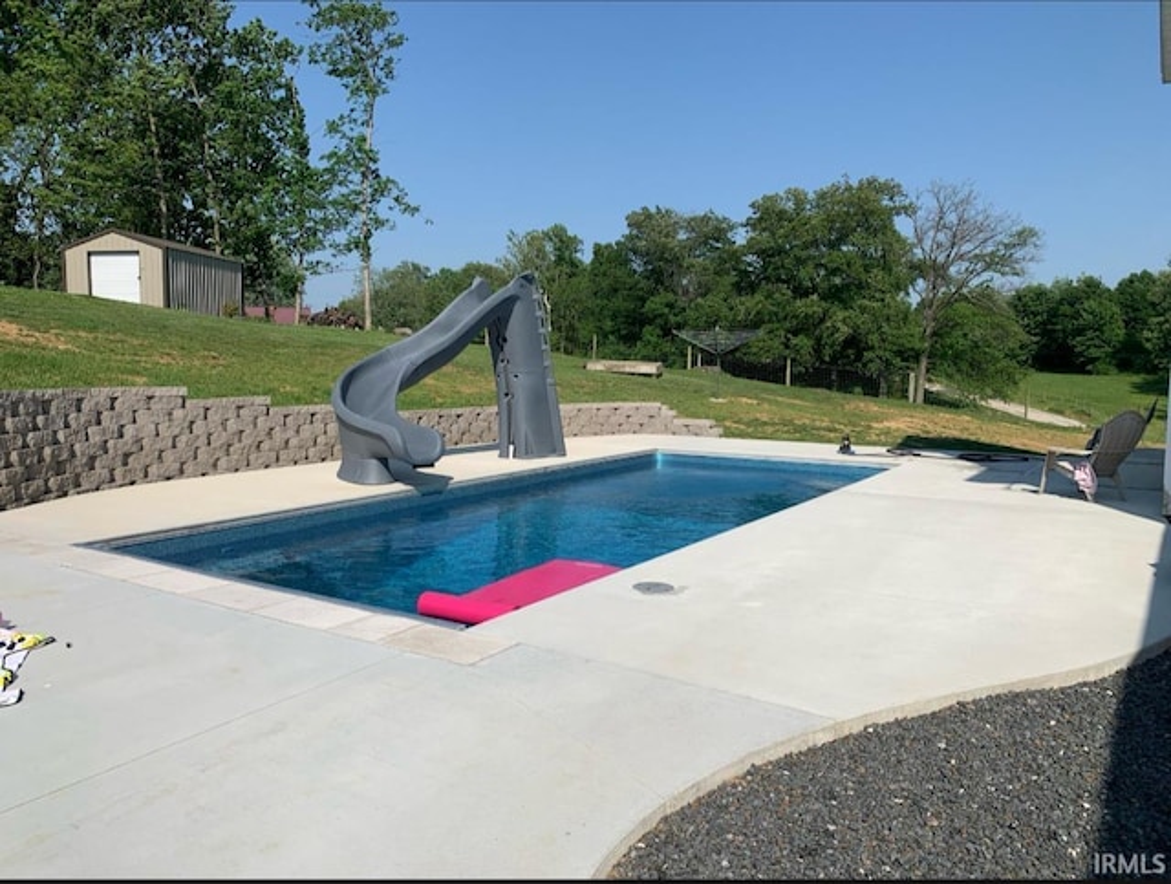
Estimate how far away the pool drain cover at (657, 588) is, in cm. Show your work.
Opposite edges: (633, 588), (675, 588)
Physical size: about 28.9 cm
Apparent size = 675 - 633 = 42 px
Focal length: about 860 px
Depth = focal length * physical size / apparent size = 860 * 28.9 / 42 = 591.8 cm
